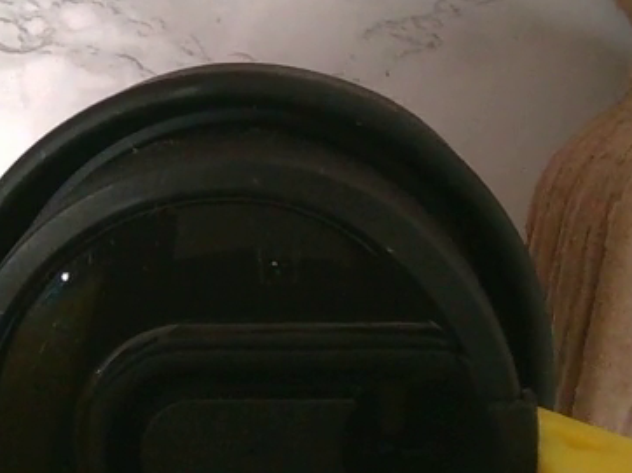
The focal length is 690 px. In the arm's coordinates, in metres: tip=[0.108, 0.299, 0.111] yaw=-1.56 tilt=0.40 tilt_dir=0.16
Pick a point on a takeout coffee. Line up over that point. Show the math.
Takeout coffee: pixel (245, 367)
Spot straight below the gripper: (230, 441)
Offset right in the picture ≈ 0.002 m
Offset up in the picture ≈ 0.015 m
Picture right, in the arm's axes = (cos(yaw), sin(yaw)) = (cos(-1.56), sin(-1.56)) = (0.011, -1.000)
Picture up, in the arm's axes = (-sin(yaw), cos(yaw)) = (1.000, 0.011)
Move = offset right * picture right + offset up * picture up = 0.002 * (0.011, -1.000) + 0.015 * (1.000, 0.011) = (0.015, -0.002) m
Goal = tip + move = (0.108, 0.299) + (0.015, -0.002) = (0.123, 0.297) m
Length of the move = sqrt(0.015^2 + (-0.002)^2) = 0.015 m
Lined up before the move (within 0.02 m)? 0.015 < 0.02, so yes
